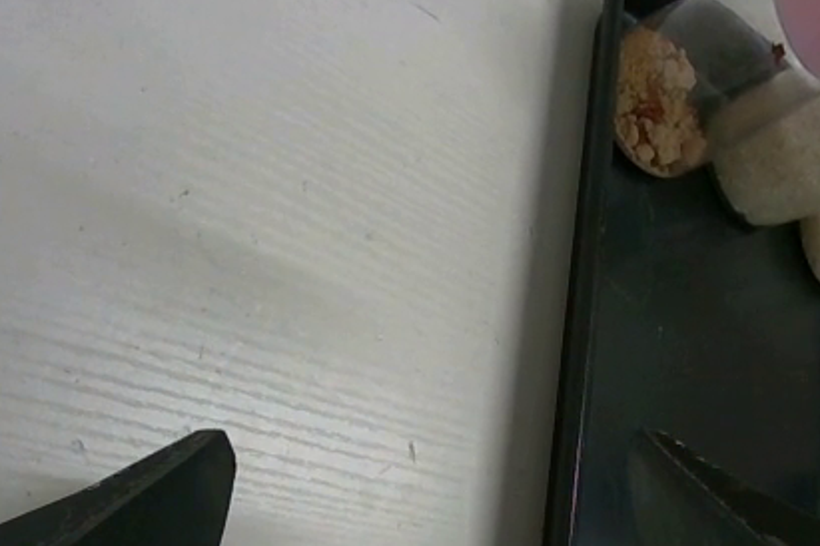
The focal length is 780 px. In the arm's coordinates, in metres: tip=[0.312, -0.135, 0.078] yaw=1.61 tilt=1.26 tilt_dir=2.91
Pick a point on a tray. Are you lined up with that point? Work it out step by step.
Tray: at (701, 335)
Spot straight below the gripper: (270, 482)
Error right in the picture ~ 0.187 m
Error up in the picture ~ 0.074 m
Picture right, in the arm's axes = (cos(yaw), sin(yaw)) = (cos(1.61), sin(1.61)) = (-0.039, 0.999)
Picture up, in the arm's axes = (-sin(yaw), cos(yaw)) = (-0.999, -0.039)
Move = error right * picture right + error up * picture up = 0.187 * (-0.039, 0.999) + 0.074 * (-0.999, -0.039) = (-0.081, 0.184) m
Target = tip + move = (0.312, -0.135) + (-0.081, 0.184) = (0.231, 0.049) m
Length of the move = sqrt((-0.081)**2 + 0.184**2) = 0.201 m
Lined up (within 0.02 m)? 0.201 >= 0.02, so no
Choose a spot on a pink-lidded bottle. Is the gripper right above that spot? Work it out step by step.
Pink-lidded bottle: at (729, 60)
Spot straight below the gripper: (270, 482)
Error right in the picture ~ 0.136 m
Error up in the picture ~ 0.153 m
Picture right, in the arm's axes = (cos(yaw), sin(yaw)) = (cos(1.61), sin(1.61)) = (-0.039, 0.999)
Picture up, in the arm's axes = (-sin(yaw), cos(yaw)) = (-0.999, -0.039)
Move = error right * picture right + error up * picture up = 0.136 * (-0.039, 0.999) + 0.153 * (-0.999, -0.039) = (-0.158, 0.130) m
Target = tip + move = (0.312, -0.135) + (-0.158, 0.130) = (0.154, -0.005) m
Length of the move = sqrt((-0.158)**2 + 0.130**2) = 0.205 m
Lined up (within 0.02 m)? 0.205 >= 0.02, so no
